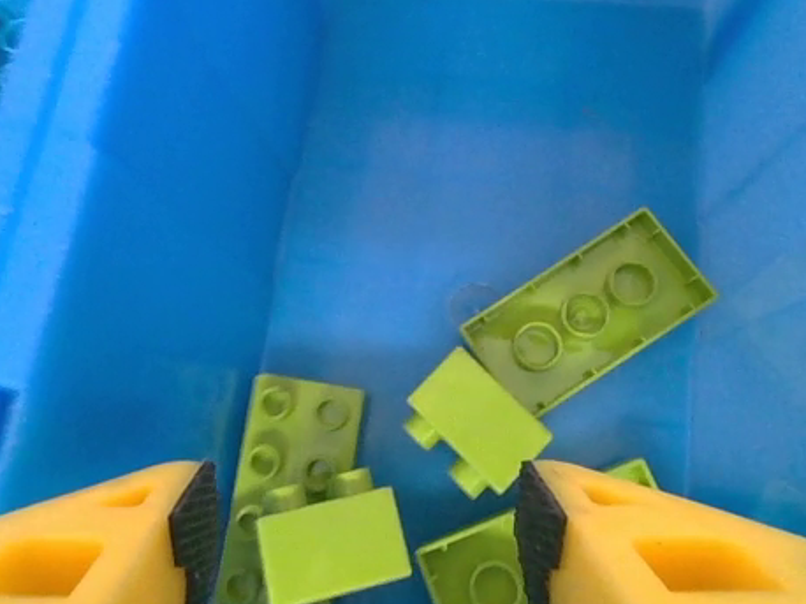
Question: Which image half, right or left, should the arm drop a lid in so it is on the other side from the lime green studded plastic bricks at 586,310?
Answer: left

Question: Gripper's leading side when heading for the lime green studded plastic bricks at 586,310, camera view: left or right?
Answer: right

